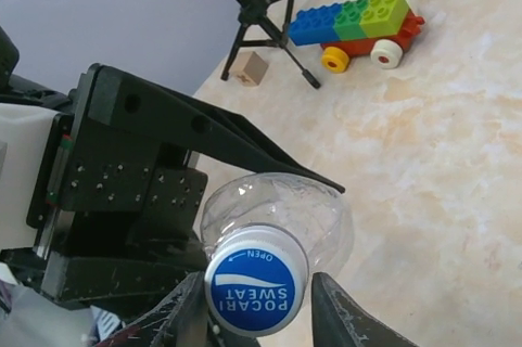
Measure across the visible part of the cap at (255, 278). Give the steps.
Real span ≈ 3.4 cm
Opposite edges: (243, 334), (268, 225)
Span in the image = √((268 − 243)² + (334 − 225)²) = 112 px
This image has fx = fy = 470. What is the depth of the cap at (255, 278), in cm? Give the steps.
Depth = focal length × real span ÷ span in the image = 470 × 3.4 ÷ 112 = 14.3 cm
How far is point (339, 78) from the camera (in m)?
0.489
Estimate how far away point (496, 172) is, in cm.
32.7
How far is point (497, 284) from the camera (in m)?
0.293
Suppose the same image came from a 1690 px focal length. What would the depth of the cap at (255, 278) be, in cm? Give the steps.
Depth = focal length × real span ÷ span in the image = 1690 × 3.4 ÷ 112 = 51.3 cm
